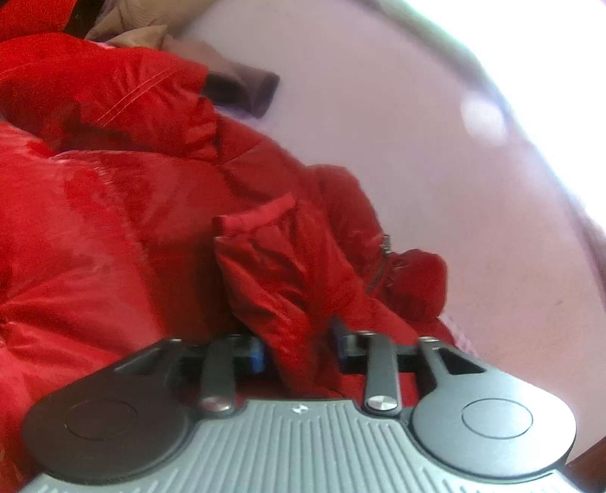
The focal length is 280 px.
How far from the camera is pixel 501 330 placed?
17.27 inches

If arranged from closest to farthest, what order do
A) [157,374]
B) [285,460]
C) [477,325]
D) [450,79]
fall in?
[285,460] < [157,374] < [450,79] < [477,325]

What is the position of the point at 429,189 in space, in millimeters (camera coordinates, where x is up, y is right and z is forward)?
(109, 225, 447)

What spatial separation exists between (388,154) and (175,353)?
0.474 m

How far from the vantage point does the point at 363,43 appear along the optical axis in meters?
0.418

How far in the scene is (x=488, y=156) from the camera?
1.286ft

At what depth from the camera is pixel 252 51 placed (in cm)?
49.4

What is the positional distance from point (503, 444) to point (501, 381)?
0.080 ft

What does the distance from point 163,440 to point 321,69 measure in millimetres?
574

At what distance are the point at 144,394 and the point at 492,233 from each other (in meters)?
0.532

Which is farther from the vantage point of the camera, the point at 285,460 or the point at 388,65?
the point at 388,65

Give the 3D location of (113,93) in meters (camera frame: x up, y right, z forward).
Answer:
(0.102, -0.119, 0.132)

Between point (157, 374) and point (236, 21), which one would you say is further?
point (236, 21)

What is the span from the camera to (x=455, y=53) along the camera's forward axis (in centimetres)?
36.2

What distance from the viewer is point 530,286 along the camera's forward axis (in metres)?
0.403

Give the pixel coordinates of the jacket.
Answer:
(113, 228)

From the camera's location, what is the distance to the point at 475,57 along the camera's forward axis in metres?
0.350

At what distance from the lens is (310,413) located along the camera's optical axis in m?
0.054

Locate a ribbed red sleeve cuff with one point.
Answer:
[265, 243]
